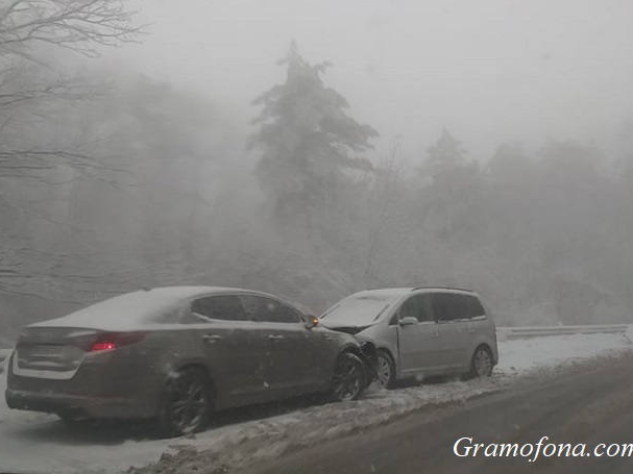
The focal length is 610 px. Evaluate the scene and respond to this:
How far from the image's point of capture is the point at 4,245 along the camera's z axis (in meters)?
13.9

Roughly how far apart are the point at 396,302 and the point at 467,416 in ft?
9.13

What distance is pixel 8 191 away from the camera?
48.9 ft

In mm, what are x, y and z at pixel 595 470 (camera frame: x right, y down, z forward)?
(2384, 1997, 5356)

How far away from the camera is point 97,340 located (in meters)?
5.62

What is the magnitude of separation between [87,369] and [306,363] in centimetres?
303

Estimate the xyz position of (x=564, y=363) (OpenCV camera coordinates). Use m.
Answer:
(5.90, 3.01, 14.89)

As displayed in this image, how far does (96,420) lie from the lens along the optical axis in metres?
5.60

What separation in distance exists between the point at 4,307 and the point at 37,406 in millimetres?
10895

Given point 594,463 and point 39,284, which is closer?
point 594,463

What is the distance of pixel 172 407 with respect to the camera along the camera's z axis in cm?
600

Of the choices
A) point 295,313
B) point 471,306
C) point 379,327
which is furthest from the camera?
point 471,306

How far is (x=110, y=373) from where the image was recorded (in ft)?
18.2

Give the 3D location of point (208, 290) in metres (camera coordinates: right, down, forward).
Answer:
(-1.25, 0.61, 7.01)

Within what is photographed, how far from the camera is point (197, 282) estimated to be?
2068 cm

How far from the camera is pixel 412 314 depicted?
10.3 metres

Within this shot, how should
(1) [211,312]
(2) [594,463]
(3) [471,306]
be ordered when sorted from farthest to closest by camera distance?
(3) [471,306] → (1) [211,312] → (2) [594,463]

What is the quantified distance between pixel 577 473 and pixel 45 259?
1260 cm

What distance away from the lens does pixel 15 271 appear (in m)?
13.8

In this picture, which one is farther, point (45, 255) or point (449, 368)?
point (45, 255)

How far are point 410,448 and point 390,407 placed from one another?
2.10 meters

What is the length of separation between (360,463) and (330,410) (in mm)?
2248
